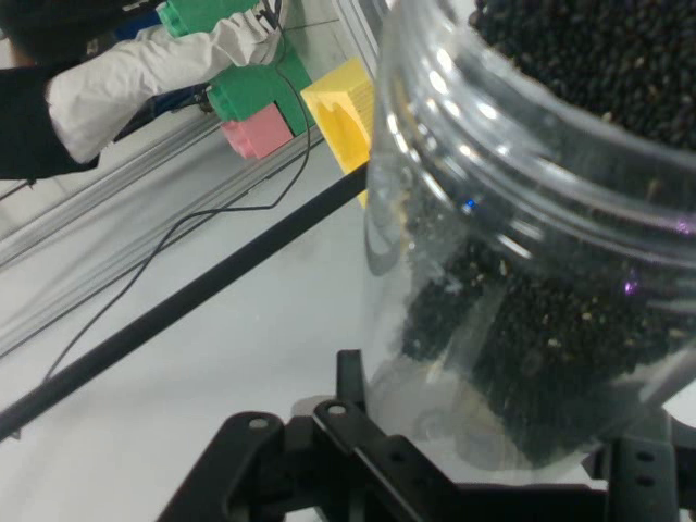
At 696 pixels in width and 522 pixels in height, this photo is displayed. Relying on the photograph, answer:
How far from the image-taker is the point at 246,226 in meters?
1.81

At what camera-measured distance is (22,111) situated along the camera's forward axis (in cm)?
175.5

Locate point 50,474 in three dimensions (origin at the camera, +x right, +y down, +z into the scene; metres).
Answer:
(-0.574, 0.413, 1.279)

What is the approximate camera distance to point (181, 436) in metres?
1.17

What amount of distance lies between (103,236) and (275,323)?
1238 millimetres

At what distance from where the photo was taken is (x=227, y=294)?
1508 millimetres

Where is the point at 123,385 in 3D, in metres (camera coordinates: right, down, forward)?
(-0.480, 0.267, 1.411)

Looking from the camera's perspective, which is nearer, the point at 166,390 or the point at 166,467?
the point at 166,467

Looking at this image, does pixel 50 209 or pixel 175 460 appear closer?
pixel 175 460

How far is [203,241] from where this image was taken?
1.89 metres

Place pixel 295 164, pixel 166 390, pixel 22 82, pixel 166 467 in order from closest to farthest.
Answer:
pixel 166 467 → pixel 166 390 → pixel 22 82 → pixel 295 164

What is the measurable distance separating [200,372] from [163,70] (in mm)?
954

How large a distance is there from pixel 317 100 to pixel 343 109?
0.04 m

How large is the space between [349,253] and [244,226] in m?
0.53

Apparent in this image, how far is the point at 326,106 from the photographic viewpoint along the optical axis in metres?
0.78

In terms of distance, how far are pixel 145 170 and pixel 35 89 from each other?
3.141ft

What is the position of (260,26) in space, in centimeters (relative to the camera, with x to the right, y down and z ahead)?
(-25.5, -67.7, 191.4)

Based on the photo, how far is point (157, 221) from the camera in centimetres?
213.1

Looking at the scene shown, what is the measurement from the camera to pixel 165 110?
2.45 meters

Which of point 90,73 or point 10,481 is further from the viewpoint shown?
point 90,73

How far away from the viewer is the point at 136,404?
4.364 ft

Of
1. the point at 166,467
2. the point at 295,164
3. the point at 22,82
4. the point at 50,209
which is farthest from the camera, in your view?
the point at 50,209

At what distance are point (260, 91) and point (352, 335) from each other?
1068 millimetres
